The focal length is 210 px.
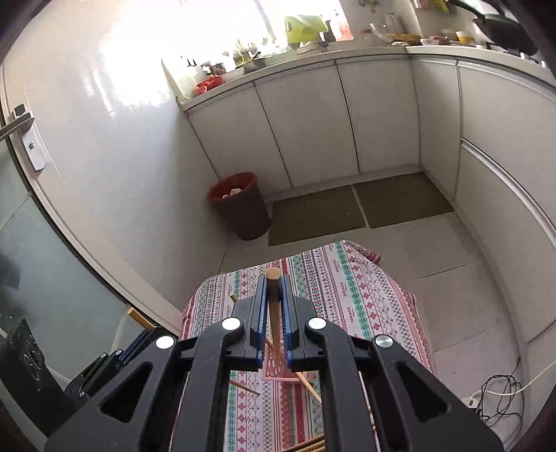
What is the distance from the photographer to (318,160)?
109.7 cm

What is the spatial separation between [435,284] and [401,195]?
21.99 inches

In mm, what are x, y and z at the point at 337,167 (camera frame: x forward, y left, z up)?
(1115, -348, 348)

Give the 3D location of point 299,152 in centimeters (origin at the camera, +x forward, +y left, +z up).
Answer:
(107.5, -13.1, 41.1)

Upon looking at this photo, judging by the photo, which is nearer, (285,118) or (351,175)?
(285,118)

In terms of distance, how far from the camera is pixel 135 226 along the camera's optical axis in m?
0.590

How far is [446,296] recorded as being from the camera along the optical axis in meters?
0.558

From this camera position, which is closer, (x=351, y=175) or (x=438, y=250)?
(x=438, y=250)

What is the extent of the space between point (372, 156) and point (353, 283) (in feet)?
2.772

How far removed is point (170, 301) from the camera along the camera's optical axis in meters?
0.675

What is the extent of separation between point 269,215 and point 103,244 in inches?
37.93

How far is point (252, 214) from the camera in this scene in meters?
1.070

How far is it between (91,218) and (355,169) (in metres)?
1.199

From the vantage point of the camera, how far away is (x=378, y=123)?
35.61 inches

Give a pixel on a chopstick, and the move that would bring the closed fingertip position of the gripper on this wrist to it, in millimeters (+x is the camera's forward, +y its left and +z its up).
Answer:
(274, 303), offset (-11, 1, -6)

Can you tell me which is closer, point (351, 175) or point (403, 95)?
point (403, 95)

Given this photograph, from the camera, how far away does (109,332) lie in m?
0.341

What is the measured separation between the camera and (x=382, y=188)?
3.591 ft
